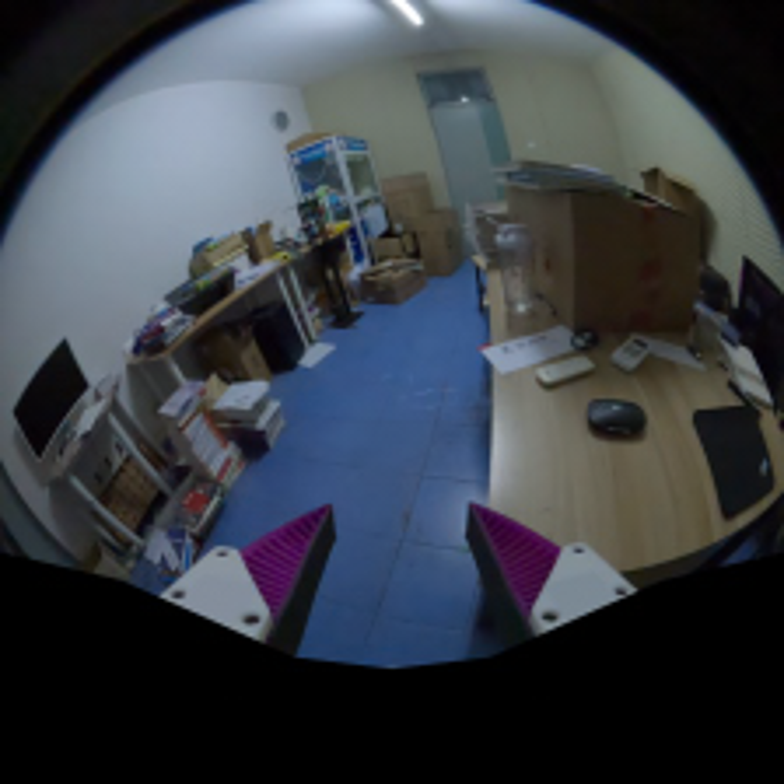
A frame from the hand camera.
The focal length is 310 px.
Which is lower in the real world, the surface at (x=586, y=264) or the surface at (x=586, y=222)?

the surface at (x=586, y=264)

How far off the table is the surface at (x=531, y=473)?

0.0 in

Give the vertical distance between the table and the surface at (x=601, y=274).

5.3 in

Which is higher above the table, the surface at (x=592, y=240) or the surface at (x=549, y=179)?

the surface at (x=549, y=179)

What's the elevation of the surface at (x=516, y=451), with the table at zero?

0.0 in

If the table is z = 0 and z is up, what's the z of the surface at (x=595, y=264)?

6.1 in

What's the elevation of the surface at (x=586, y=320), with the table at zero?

1.2 in

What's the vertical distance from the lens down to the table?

13.1 in

